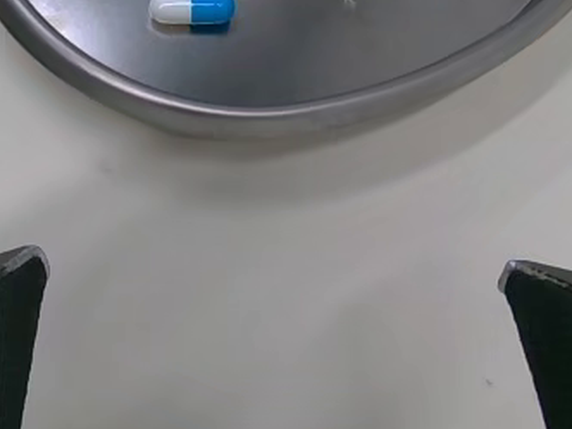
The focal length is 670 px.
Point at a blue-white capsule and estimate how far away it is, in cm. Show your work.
Position in the image: (192, 9)
Opposite edges: (150, 7), (235, 7)
Size in the image = 235 - 150 = 85 px
Actual size ≈ 2.1 cm
Depth = focal length * actual size / size in the image = 670 * 2.1 / 85 = 16.6 cm
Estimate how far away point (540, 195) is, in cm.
17.3
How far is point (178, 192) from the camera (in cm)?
16.1
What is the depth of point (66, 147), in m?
0.162
